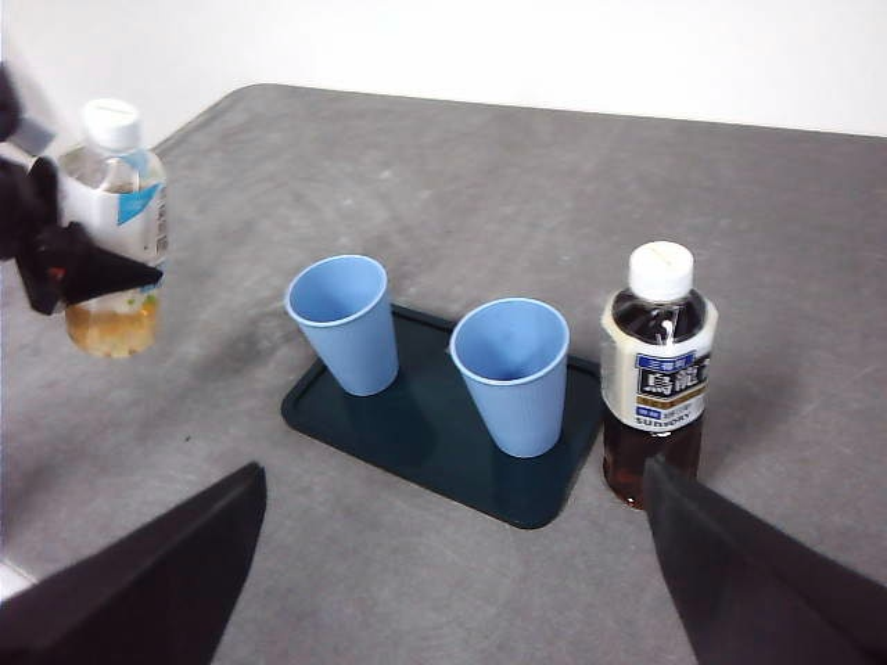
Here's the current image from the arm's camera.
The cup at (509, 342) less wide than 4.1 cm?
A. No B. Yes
A.
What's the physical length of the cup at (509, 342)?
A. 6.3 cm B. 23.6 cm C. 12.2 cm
C.
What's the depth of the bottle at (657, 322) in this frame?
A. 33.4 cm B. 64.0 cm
A.
